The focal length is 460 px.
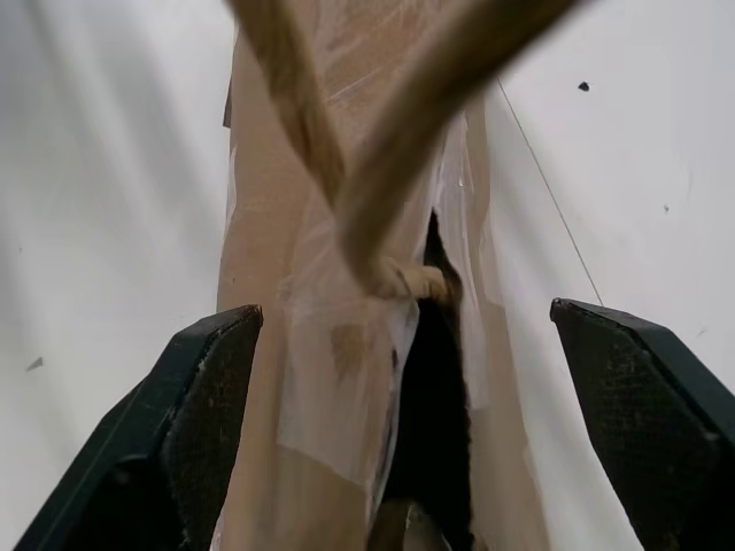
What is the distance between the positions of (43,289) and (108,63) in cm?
10.1

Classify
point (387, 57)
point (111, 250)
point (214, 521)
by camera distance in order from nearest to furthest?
point (214, 521), point (387, 57), point (111, 250)

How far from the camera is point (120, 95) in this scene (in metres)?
0.193

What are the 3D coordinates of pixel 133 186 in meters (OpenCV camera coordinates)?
(-0.094, -0.037, 0.187)

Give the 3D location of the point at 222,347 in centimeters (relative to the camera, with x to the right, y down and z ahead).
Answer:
(-2.5, 1.3, 8.0)

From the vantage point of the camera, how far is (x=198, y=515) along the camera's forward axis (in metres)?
0.069

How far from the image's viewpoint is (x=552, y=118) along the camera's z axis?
0.727ft

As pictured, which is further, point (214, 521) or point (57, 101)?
point (57, 101)

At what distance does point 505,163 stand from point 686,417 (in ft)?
0.554

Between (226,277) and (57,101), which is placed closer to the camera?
(226,277)

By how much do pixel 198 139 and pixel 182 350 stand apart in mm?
144

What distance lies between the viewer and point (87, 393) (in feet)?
0.551

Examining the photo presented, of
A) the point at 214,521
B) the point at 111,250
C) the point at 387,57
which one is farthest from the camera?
the point at 111,250

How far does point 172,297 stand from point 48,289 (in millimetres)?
47

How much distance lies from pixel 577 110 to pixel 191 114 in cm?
18.3

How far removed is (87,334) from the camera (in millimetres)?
172

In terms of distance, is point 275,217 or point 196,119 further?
point 196,119

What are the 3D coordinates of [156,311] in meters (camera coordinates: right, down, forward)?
(-0.080, 0.014, 0.177)

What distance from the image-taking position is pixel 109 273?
17.8 cm

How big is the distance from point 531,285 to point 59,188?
0.666ft

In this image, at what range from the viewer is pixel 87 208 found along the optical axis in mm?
183

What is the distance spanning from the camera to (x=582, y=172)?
8.58 inches

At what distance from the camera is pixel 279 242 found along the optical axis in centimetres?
12.4
